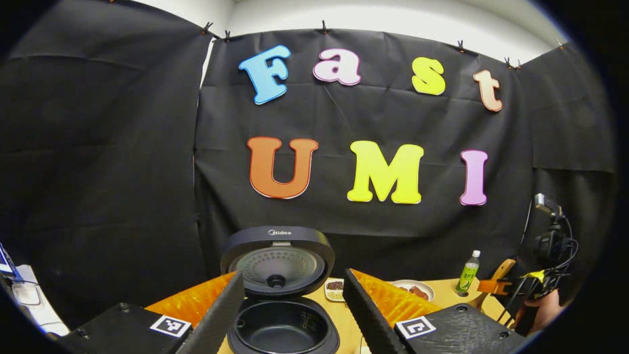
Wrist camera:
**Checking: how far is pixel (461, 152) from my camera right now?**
roughly 828 mm

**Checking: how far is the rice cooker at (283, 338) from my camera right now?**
roughly 366 mm

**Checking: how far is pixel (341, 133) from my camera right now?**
roughly 907 mm

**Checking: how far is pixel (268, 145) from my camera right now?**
roughly 933 mm

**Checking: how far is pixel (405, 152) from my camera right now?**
roughly 874 mm

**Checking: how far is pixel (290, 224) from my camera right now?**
roughly 913 mm

